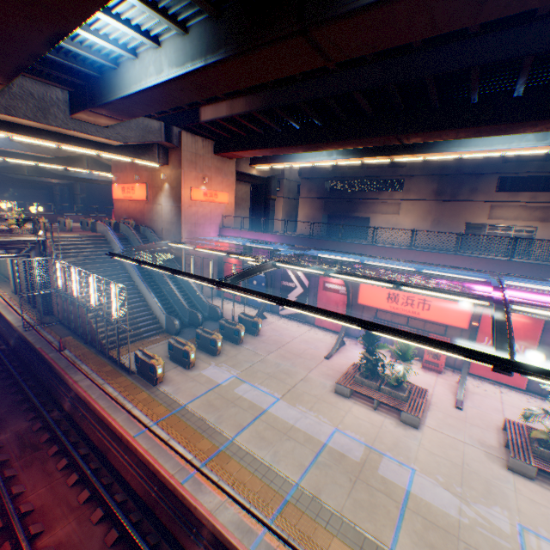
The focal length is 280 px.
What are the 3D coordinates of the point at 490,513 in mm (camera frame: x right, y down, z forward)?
(6788, 7520, 8672)

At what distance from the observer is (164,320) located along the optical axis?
1983cm

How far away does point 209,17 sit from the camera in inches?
376

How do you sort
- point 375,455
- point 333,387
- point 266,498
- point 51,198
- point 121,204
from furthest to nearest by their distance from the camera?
point 51,198 > point 121,204 > point 333,387 > point 375,455 > point 266,498

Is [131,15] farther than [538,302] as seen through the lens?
No

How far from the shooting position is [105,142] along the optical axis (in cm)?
1939

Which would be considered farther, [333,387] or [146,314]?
[146,314]

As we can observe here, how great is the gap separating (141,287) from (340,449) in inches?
690

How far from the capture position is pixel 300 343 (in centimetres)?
1952

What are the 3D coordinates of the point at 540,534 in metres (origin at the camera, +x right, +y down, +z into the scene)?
(7.86, 7.70, 8.15)

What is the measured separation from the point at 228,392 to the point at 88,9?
48.3ft

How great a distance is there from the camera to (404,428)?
39.5ft

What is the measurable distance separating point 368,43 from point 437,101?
9.79 m

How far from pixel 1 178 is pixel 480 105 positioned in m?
84.0

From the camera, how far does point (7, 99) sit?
14594 millimetres

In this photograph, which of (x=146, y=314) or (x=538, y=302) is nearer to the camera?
(x=538, y=302)

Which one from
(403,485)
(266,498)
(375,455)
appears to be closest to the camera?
(266,498)

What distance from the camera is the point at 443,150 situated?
1975cm

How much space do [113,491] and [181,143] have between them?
22.8 metres

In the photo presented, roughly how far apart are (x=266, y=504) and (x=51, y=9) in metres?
15.6

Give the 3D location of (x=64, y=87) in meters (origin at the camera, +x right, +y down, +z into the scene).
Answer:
(-12.02, -10.70, 15.67)

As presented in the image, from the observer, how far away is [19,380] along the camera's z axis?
15.3 m

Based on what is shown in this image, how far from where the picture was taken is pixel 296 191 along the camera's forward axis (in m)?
49.5
